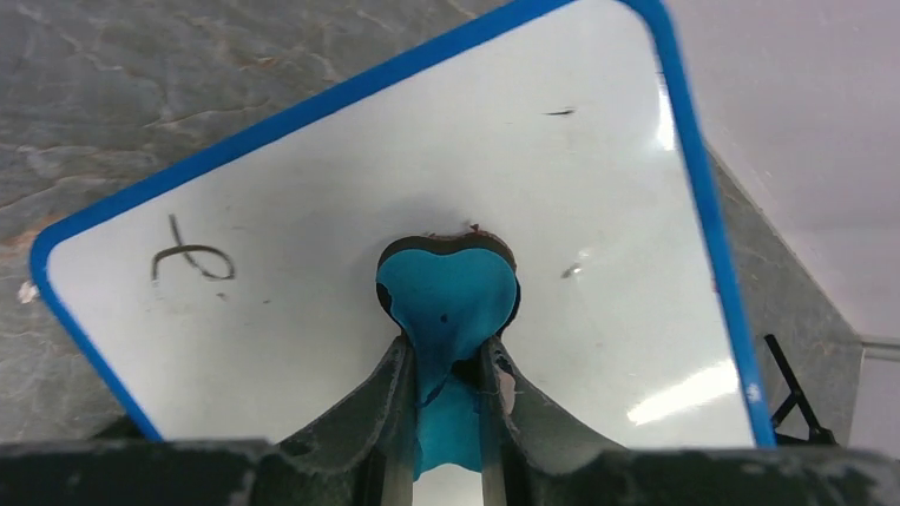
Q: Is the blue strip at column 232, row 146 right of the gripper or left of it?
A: left
